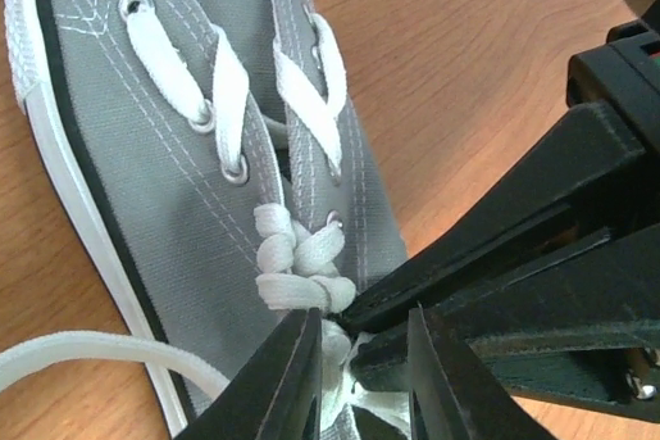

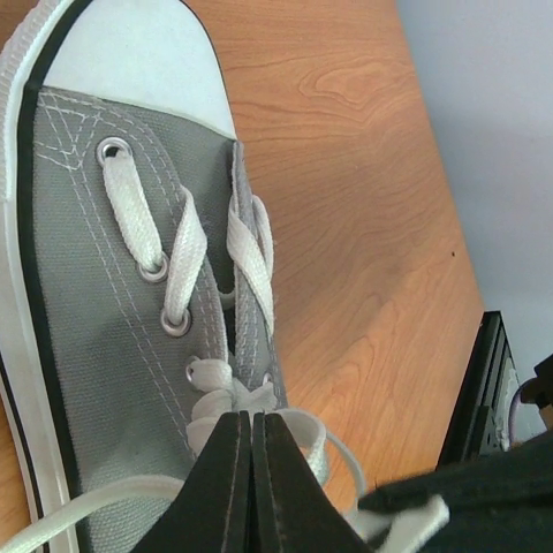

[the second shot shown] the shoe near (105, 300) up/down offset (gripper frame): 1.4 centimeters up
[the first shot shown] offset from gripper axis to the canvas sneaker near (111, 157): 6.6 centimeters left; 1.8 centimeters up
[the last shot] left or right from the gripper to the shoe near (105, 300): left
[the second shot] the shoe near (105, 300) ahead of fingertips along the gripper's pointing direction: 3.7 centimeters
